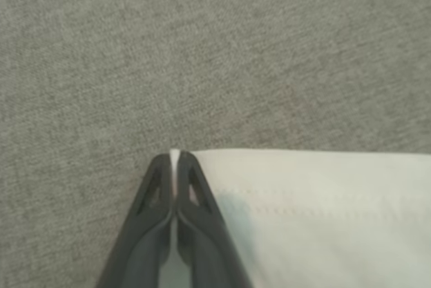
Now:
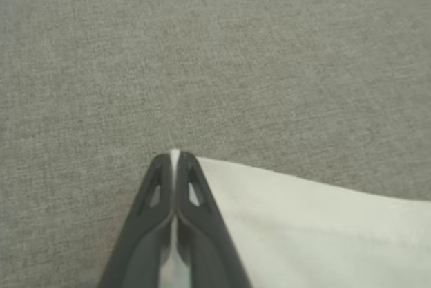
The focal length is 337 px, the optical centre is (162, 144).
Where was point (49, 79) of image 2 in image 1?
[8, 46]
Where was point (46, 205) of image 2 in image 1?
[21, 209]
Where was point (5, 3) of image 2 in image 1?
out of view
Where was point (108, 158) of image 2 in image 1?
[89, 140]
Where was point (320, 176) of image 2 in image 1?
[378, 128]
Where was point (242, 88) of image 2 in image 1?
[259, 16]
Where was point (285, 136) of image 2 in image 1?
[325, 77]
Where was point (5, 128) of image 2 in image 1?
out of view
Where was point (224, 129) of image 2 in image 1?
[237, 79]
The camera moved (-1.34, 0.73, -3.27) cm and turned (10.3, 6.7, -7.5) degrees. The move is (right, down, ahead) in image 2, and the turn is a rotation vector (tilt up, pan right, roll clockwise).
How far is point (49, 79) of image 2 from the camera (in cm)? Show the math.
Match in image 1: (8, 46)
Lens distortion: small
With the camera's turn undone = (8, 46) rotated by (-10.3, -6.7, 7.5) degrees = (-24, 83)
Disparity in x = -24 - 49 = -73 px
Pixels from centre = -24 - 162 = -186 px
Depth = (focal length * move right - pixels from centre * move ahead) / disparity = (337 * (-1.34) - (-186) * (-3.27)) / (-73) = (-451.58 - 608.22) / (-73) = -1059.8 / (-73) = 14.5 cm
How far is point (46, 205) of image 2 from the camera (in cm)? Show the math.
Match in image 1: (21, 209)
Lens distortion: small
With the camera's turn undone = (21, 209) rotated by (-10.3, -6.7, 7.5) degrees = (-49, 257)
Disparity in x = -49 - 46 = -95 px
Pixels from centre = -49 - 162 = -211 px
Depth = (focal length * move right - pixels from centre * move ahead) / disparity = (337 * (-1.34) - (-211) * (-3.27)) / (-95) = (-451.58 - 689.97) / (-95) = -1141.55 / (-95) = 12.0 cm
